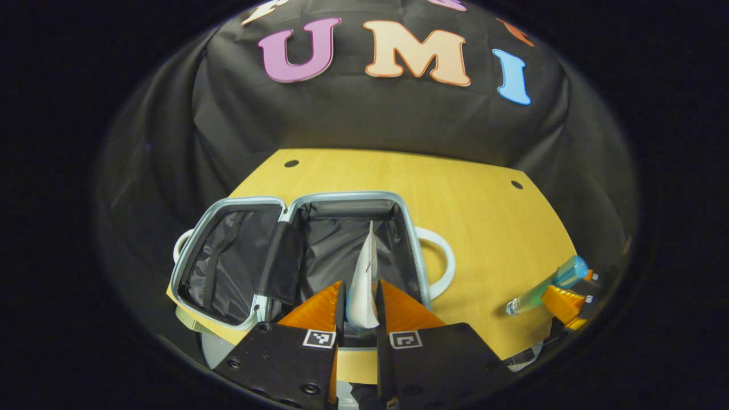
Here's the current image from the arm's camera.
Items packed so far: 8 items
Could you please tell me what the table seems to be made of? It seems to be made of light-coloured wood or a wood-look laminate.
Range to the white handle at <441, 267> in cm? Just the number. 30.9
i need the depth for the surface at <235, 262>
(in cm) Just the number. 26.7
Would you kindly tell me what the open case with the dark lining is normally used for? It is normally used for packing and carrying belongings when travelling.
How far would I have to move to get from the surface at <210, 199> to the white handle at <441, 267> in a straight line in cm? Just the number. 103.2
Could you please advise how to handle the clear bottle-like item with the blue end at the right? Grip it gently and keep it steady.
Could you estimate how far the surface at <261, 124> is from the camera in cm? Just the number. 58.2
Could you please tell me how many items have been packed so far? 8 items
